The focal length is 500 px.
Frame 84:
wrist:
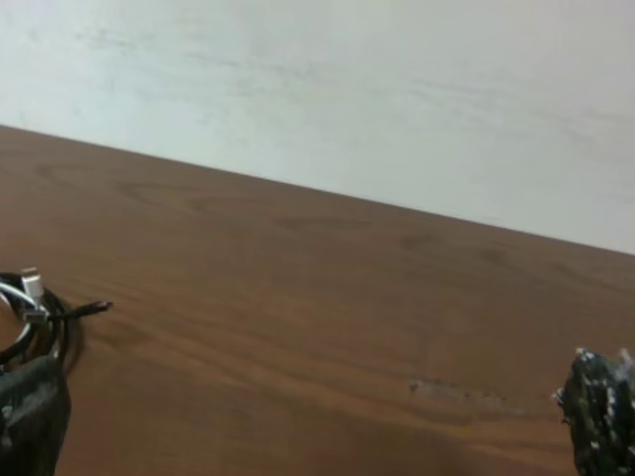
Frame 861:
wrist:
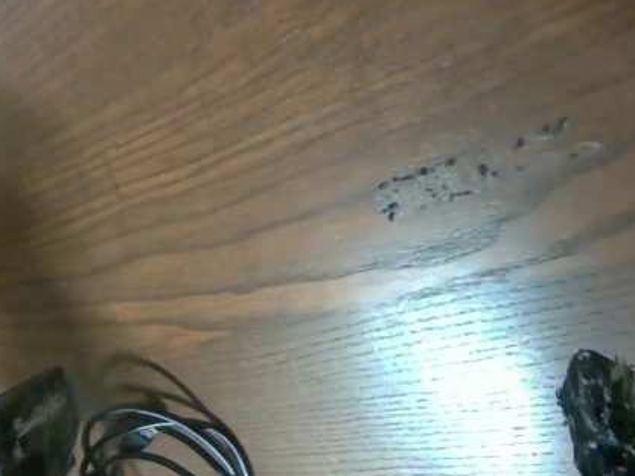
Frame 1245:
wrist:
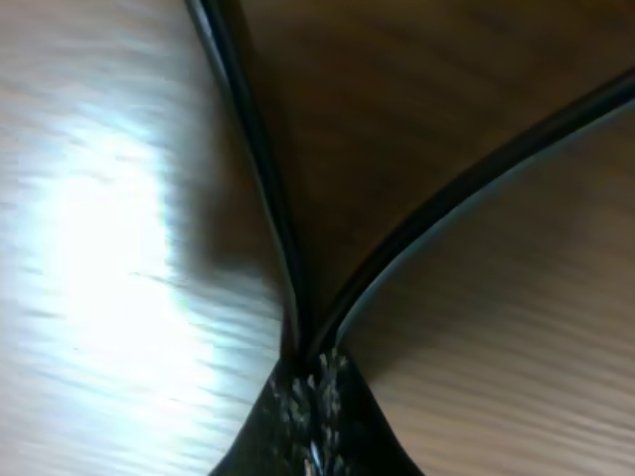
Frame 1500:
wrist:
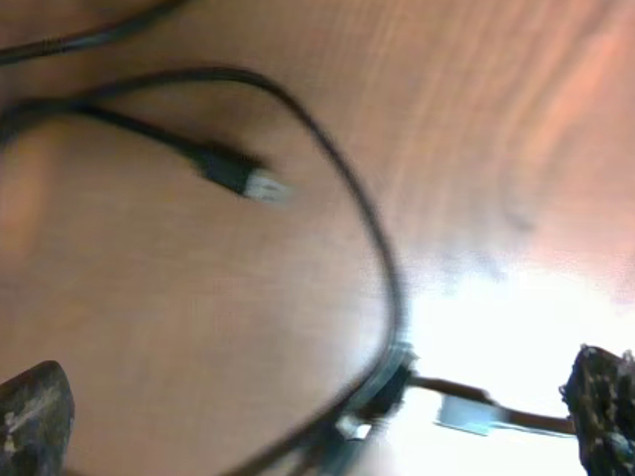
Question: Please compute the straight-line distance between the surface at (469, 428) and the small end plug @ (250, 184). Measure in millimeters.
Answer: about 138 millimeters

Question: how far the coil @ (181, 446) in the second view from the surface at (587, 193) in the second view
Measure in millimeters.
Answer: about 263 millimeters

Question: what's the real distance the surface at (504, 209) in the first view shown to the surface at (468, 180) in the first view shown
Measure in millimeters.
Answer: about 58 millimeters

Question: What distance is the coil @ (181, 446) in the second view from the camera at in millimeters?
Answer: about 304 millimeters

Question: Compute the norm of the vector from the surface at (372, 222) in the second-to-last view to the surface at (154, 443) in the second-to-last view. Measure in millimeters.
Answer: about 69 millimeters

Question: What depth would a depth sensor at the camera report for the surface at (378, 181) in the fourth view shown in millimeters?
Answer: about 194 millimeters

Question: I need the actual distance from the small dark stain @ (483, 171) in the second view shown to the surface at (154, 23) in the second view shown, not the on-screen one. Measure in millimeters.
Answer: about 153 millimeters

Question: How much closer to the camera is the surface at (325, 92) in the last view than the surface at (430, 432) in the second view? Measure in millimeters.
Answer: 46 millimeters

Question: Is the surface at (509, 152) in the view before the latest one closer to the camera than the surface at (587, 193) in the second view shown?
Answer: yes

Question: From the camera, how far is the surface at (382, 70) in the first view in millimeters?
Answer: about 562 millimeters

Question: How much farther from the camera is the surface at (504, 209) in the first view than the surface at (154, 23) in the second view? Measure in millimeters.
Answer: 393 millimeters

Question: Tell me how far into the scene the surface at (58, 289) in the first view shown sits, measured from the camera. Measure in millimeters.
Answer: about 399 millimeters

